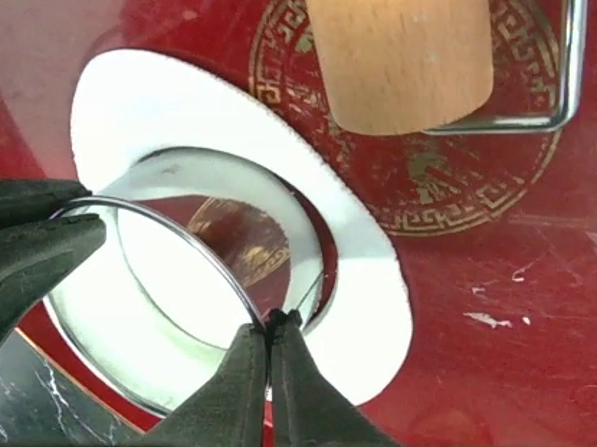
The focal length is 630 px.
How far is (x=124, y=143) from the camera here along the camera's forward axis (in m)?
0.17

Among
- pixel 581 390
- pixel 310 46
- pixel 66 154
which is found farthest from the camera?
pixel 66 154

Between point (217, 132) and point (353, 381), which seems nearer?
point (217, 132)

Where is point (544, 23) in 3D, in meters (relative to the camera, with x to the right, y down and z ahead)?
(0.046, -0.037, 0.120)

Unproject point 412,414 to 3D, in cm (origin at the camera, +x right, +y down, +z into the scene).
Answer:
(3.6, 6.1, 19.7)

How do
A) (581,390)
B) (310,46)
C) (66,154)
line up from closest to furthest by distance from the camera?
(310,46)
(581,390)
(66,154)

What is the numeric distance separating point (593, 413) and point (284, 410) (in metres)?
0.12

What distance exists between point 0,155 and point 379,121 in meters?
0.14

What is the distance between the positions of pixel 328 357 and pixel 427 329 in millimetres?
33

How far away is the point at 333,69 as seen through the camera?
11.0cm

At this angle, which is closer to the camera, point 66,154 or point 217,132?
point 217,132

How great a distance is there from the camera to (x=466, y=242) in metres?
0.15

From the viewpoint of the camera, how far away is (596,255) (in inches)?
5.63

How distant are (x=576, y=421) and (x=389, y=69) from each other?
0.408 ft

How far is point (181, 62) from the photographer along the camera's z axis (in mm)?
153

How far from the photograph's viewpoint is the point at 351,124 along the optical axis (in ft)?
0.37

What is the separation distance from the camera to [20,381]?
0.30 metres

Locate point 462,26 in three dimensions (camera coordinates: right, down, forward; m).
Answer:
(0.026, -0.031, 0.102)

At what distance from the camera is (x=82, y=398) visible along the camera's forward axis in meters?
0.28

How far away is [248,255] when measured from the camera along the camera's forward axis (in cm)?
14.9

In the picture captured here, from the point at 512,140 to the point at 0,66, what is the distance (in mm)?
139

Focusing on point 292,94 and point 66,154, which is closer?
point 292,94
